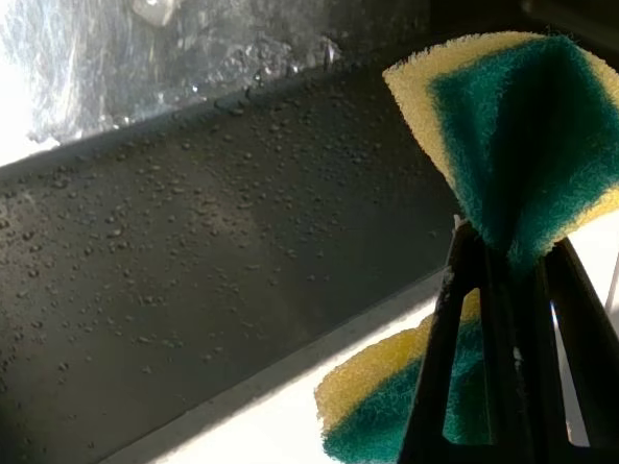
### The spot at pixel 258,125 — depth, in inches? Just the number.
16.8

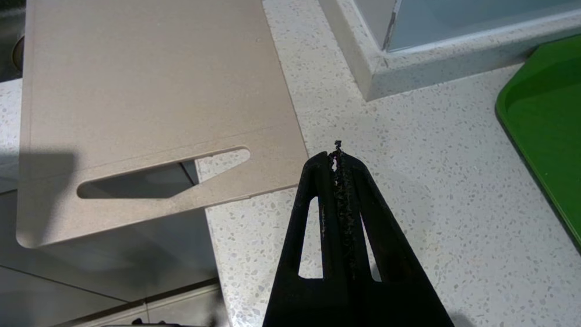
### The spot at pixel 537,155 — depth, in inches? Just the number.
12.7

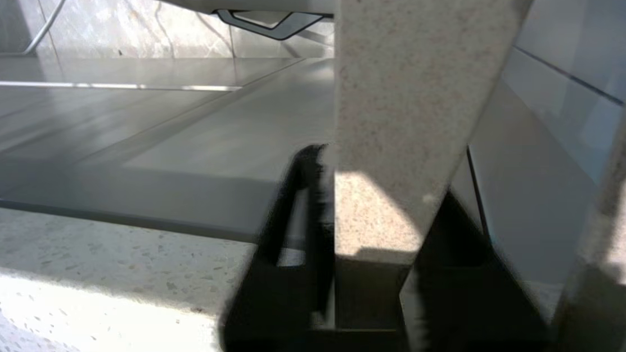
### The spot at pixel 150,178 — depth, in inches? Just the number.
10.4

